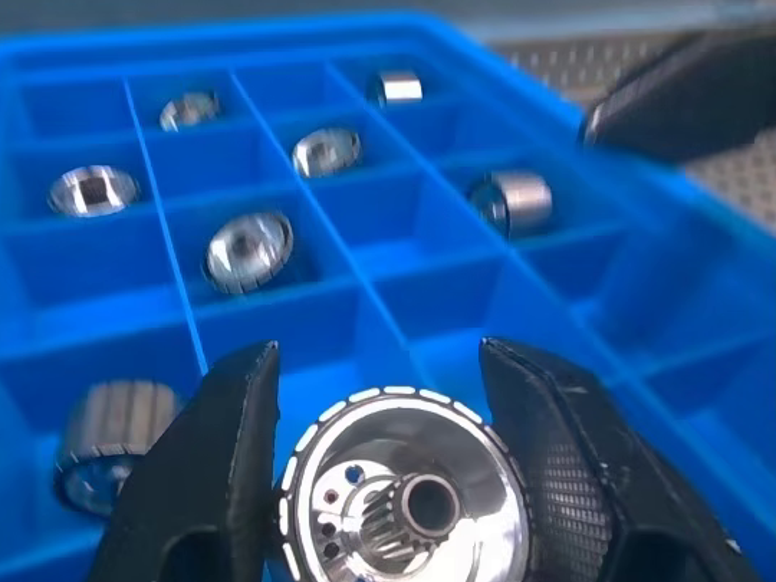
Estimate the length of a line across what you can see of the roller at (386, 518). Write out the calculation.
Real size ≈ 3.8 cm
Edge pixels: (278, 518), (528, 518)
Apparent size = 528 - 278 = 250 px
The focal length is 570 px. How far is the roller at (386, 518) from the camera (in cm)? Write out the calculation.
Depth = focal length * real size / apparent size = 570 * 3.8 / 250 = 8.7 cm
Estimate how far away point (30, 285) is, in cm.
19.7
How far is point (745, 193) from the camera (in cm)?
30.0
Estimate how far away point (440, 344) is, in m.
0.199
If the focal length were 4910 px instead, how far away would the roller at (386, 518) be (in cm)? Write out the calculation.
Depth = focal length * real size / apparent size = 4910 * 3.8 / 250 = 74.6 cm
